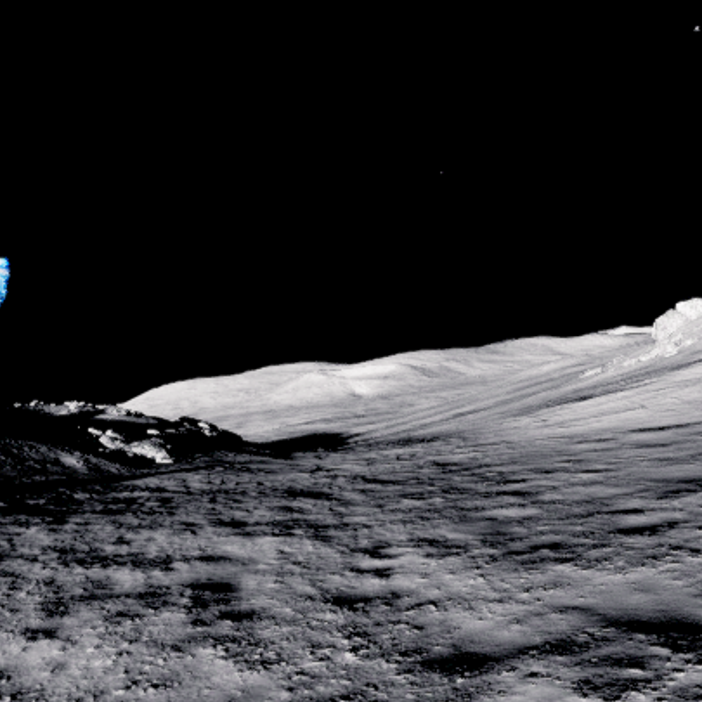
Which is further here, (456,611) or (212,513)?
(212,513)

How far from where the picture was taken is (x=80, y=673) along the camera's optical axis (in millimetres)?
6146

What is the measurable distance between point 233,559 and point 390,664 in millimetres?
4785

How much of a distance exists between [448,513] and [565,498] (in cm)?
225

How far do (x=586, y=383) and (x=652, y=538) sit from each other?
109ft

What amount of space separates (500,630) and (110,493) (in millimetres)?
16047

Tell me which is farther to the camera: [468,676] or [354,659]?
[354,659]

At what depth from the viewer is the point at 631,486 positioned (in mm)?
10158

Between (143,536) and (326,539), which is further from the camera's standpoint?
(143,536)

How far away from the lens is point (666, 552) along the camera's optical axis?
21.8ft

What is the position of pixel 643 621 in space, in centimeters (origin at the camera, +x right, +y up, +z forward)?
(274, -251, 504)

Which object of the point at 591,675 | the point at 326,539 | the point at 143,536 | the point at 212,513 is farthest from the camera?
the point at 212,513

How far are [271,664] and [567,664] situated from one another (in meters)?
2.79

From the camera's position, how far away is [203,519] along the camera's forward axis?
42.3 feet

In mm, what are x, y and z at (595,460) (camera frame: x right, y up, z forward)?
(6054, -2681, 13176)

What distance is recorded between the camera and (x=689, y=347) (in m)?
34.4

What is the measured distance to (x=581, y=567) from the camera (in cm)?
670

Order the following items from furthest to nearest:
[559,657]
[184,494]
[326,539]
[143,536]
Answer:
[184,494] → [143,536] → [326,539] → [559,657]

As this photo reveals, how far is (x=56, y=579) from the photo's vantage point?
9547 millimetres

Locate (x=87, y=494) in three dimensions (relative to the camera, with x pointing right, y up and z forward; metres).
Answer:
(-7.88, -4.34, 18.61)

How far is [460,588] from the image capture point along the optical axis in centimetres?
683

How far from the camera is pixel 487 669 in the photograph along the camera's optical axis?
191 inches

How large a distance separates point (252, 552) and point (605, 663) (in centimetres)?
650
